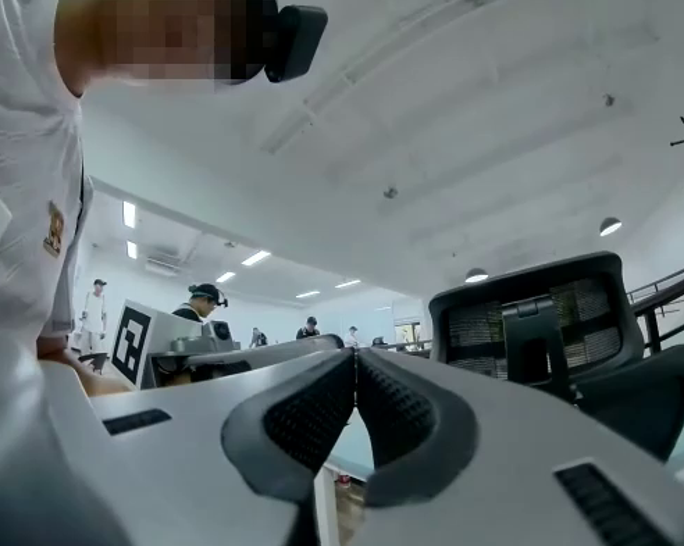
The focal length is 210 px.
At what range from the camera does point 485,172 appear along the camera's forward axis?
2755 mm

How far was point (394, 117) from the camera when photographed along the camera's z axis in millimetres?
2180

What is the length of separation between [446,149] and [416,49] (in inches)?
58.87

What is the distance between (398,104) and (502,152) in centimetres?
187.0

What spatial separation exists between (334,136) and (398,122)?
88.1cm

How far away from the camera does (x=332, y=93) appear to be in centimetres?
185.7

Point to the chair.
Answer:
(547, 332)

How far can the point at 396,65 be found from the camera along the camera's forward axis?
5.167ft

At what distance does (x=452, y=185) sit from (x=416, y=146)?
1049 mm

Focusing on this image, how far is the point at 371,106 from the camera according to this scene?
2.045m

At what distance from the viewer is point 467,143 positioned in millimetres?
2402

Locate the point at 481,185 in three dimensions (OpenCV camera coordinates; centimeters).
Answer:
(242.5, -145.8, 298.8)

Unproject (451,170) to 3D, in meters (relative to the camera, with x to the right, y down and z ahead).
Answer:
(1.760, -1.618, 2.857)

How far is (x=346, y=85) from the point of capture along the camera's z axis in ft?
5.765

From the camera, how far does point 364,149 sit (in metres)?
2.643
